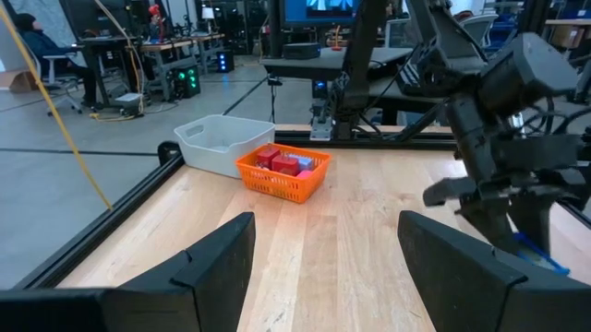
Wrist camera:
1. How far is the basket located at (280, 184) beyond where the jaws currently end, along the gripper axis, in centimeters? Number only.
38.3
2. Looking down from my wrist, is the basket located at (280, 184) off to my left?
Yep.
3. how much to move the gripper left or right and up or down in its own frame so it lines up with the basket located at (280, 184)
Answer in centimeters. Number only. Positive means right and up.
(-4.2, -14.8)
